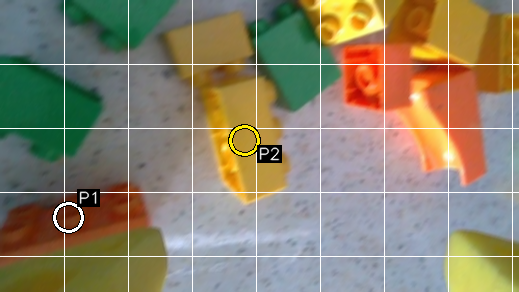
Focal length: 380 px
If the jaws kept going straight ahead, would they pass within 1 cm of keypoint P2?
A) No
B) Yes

A) No

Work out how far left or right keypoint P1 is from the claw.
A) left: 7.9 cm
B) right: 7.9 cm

A) left: 7.9 cm

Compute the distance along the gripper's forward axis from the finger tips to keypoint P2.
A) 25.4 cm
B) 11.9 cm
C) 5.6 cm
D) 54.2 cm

C) 5.6 cm

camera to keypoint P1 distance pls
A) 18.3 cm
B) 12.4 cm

B) 12.4 cm

